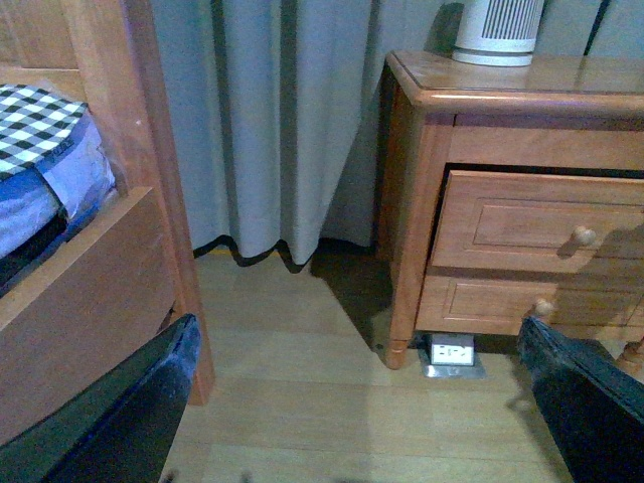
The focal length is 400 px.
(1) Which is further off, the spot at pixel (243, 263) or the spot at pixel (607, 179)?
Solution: the spot at pixel (243, 263)
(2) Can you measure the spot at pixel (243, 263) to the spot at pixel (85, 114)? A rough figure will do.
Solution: about 0.67 metres
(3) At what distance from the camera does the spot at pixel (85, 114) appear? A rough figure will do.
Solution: about 0.38 metres
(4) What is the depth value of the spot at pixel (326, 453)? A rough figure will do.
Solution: about 0.61 metres
